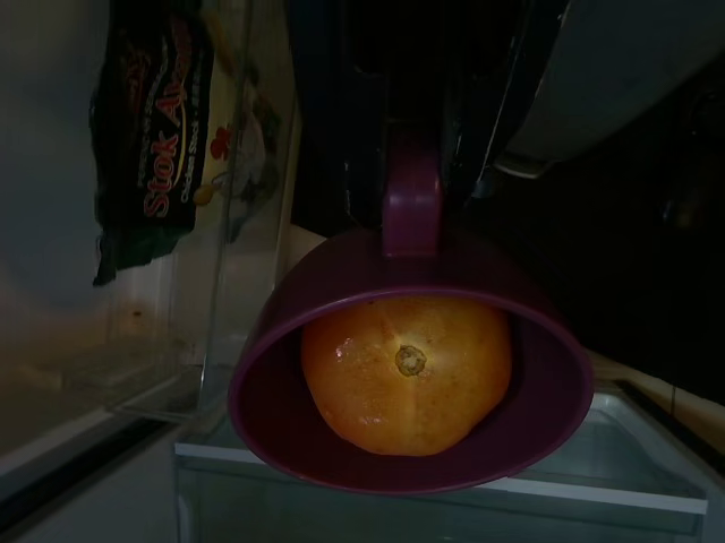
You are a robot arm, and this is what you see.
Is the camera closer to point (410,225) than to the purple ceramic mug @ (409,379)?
Yes.

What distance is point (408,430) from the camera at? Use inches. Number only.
5

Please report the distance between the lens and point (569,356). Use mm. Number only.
112

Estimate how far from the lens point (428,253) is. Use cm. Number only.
9

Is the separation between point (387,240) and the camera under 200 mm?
Yes.

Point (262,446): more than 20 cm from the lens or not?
No.

